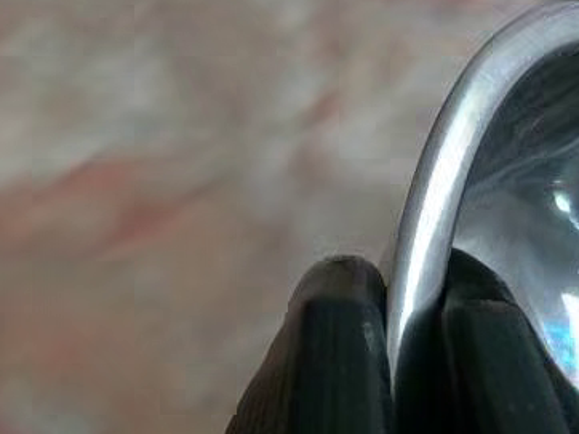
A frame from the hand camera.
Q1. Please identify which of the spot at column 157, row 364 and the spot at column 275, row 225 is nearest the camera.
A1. The spot at column 157, row 364

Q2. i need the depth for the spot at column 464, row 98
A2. Roughly 9.1 centimetres

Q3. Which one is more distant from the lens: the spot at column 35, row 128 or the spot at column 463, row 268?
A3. The spot at column 35, row 128

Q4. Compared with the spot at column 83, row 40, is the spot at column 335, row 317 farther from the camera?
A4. Nope

